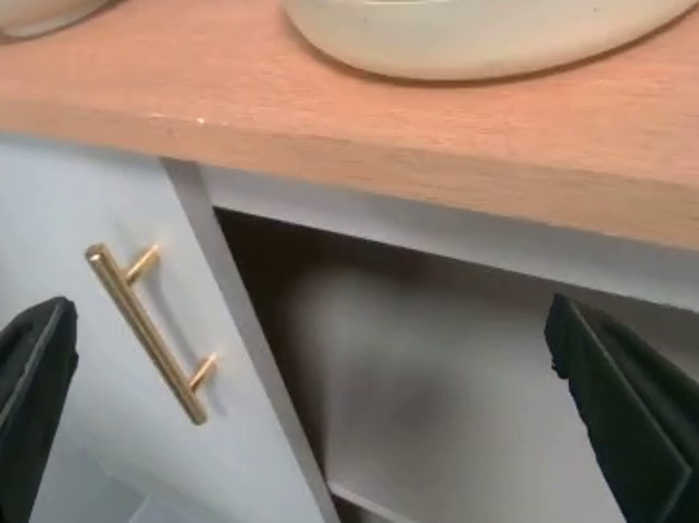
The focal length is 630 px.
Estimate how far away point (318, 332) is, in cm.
57.8
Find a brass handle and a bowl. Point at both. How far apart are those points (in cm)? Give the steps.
Brass handle: pixel (115, 278), depth ≈ 28.8 cm
Bowl: pixel (406, 31), depth ≈ 15.1 cm
Gap across the image ≈ 11.5 cm
Depth gap = 28.8 - 15.1 = 13.7 cm
Straight-line distance = √(gap across the image² + depth gap²) = √(11.5² + 13.7²) = 17.9 cm
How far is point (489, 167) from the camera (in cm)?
14.3
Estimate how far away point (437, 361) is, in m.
0.528
